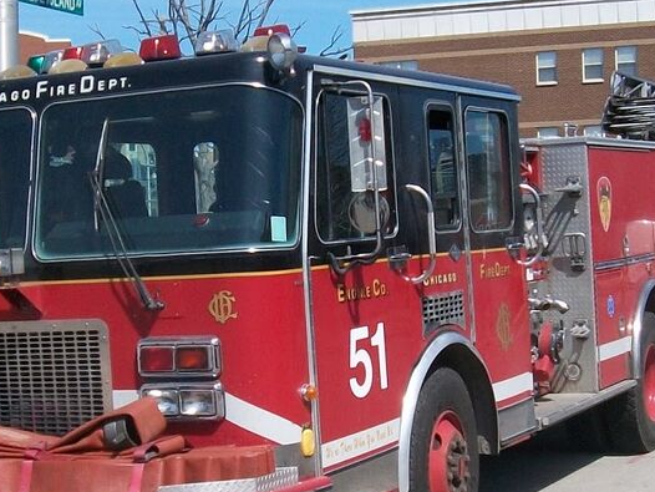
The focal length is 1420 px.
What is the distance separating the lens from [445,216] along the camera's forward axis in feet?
26.8

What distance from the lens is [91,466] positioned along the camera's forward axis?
5.98 meters

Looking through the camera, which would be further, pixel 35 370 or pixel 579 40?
pixel 579 40

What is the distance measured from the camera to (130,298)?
647cm

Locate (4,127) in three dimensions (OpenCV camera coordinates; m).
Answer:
(-1.60, -0.59, 7.02)

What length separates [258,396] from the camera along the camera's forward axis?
20.5 ft

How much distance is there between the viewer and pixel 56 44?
159 ft

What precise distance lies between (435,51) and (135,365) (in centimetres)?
5327

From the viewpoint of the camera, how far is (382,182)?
6.99 m

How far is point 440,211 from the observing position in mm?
8101

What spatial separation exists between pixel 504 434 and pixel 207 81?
10.7 feet

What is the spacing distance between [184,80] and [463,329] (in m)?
2.51

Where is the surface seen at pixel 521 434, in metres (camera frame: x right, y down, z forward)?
(1.22, 1.18, 8.90)

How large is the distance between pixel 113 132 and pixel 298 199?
0.97 m

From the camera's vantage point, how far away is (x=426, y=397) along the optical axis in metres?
7.63

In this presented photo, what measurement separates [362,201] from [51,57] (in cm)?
181

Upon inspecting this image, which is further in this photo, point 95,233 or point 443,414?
point 443,414

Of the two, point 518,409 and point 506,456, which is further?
point 506,456

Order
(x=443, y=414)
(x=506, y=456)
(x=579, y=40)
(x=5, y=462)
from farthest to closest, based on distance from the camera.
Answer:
(x=579, y=40), (x=506, y=456), (x=443, y=414), (x=5, y=462)

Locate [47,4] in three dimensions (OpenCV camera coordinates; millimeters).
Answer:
(-2061, -1779, 10500)

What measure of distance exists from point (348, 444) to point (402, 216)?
1390 mm

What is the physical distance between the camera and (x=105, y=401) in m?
6.51

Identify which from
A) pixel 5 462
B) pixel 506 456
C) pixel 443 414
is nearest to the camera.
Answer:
pixel 5 462
